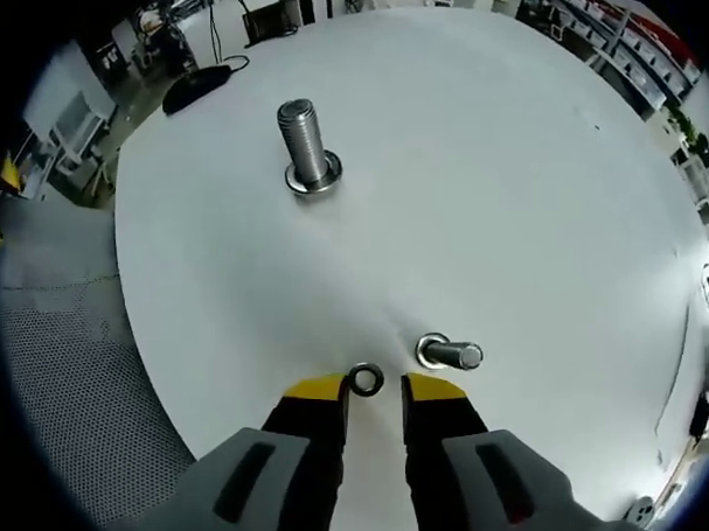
Give me the depth of point column 310, row 162. Use centimeters. Answer in a sentence.
The z-distance from the camera to point column 310, row 162 is 12.5 centimeters.

Is point column 363, row 375 at less than 21 centimeters from the camera? Answer yes or no.
yes

how far is it point column 271, row 193 to point column 562, row 158
Use centimeters. Answer in a sentence.
Point column 271, row 193 and point column 562, row 158 sit about 27.0 centimeters from each other.

what is distance of point column 415, row 349 to the camera
Use centimeters. Answer in a sentence.
Measured from the camera, point column 415, row 349 is 12.3 centimeters away.

What's the camera depth reading for point column 522, row 214? Use centimeters. Answer in a sentence.
The depth of point column 522, row 214 is 14.5 centimeters.

Estimate depth: point column 562, row 158. Use centimeters. Answer in a sentence.
From the viewpoint of this photo, point column 562, row 158 is 16.1 centimeters away.

How far is point column 258, row 174 from me, looking through this camera? Use centimeters. Answer in a sentence.
Point column 258, row 174 is at a depth of 16.7 centimeters.

